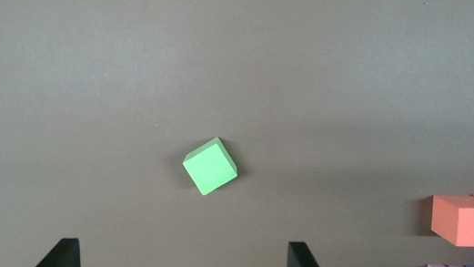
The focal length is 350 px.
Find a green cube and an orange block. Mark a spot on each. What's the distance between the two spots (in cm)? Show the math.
Green cube: at (210, 167), depth ≈ 52.9 cm
Orange block: at (463, 218), depth ≈ 51.2 cm
Gap in the image plane ≈ 37.7 cm
Depth gap = 52.9 - 51.2 = 1.7 cm
Distance = sqrt(gap in the image plane^2 + depth gap^2) = sqrt(37.7^2 + 1.7^2) = 37.7 cm
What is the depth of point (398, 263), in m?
0.587
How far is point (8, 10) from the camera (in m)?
0.580
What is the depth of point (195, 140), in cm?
58.5
